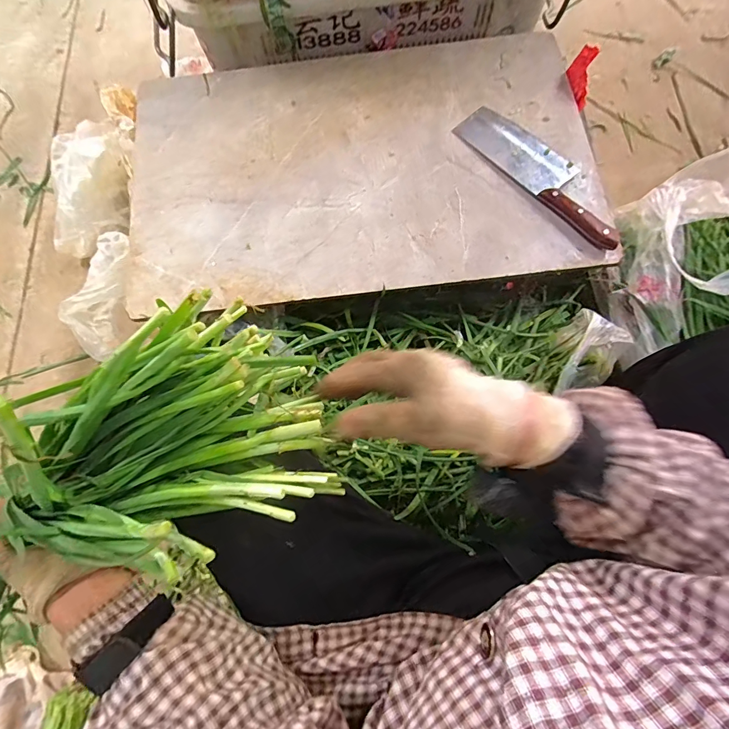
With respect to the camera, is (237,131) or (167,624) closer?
(167,624)

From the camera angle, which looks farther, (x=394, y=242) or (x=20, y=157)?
(x=20, y=157)

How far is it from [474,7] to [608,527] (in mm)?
859

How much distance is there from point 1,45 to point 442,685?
179.1cm

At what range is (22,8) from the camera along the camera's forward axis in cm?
119.8

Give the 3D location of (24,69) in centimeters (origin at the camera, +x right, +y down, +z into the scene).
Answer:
(-94.4, -81.9, 111.5)

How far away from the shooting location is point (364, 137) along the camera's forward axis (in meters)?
0.62

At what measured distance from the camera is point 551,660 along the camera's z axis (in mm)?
202

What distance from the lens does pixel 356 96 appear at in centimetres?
64.5

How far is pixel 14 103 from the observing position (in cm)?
108.4

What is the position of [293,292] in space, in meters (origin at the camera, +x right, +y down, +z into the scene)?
(-0.096, -0.098, 0.546)

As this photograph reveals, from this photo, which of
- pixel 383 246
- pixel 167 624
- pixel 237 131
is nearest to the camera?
pixel 167 624

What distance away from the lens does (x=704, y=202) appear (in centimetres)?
57.3

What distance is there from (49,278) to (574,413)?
111.2 centimetres

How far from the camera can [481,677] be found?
0.779 ft

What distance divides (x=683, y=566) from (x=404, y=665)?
0.21 meters

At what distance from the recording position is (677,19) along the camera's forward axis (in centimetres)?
119.9

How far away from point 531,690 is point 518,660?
1.3 cm

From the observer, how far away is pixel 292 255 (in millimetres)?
564

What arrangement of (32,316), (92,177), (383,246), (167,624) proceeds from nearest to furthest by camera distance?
1. (167,624)
2. (383,246)
3. (92,177)
4. (32,316)

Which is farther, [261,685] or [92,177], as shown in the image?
[92,177]

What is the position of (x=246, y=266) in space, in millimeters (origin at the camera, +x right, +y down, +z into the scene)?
(-164, -137, 562)

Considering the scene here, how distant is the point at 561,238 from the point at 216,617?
597mm
